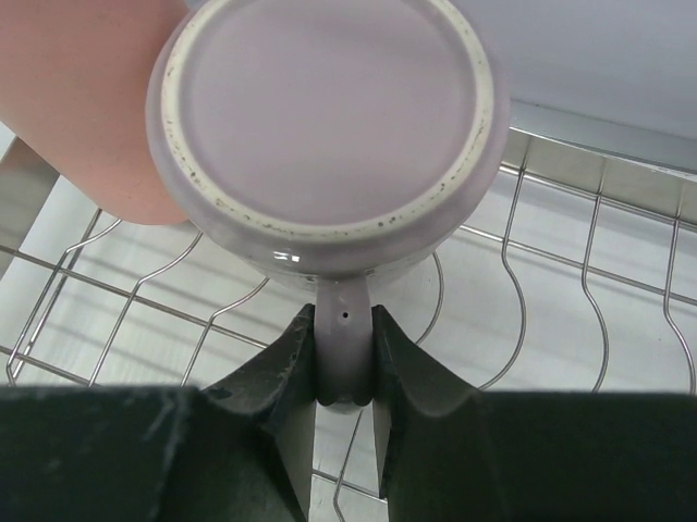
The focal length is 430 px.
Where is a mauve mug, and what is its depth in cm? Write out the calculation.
Position in the image: (328, 133)
Edges: (224, 247), (492, 55)
Span in the image = √((492 - 224)² + (247 - 55)²) = 330 px
Real span ≈ 9.1 cm
Distance from the camera = focal length × real span / span in the image = 430 × 9.1 / 330 = 11.9 cm
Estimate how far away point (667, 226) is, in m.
0.246
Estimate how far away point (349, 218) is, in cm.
10.6
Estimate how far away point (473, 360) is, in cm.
22.8
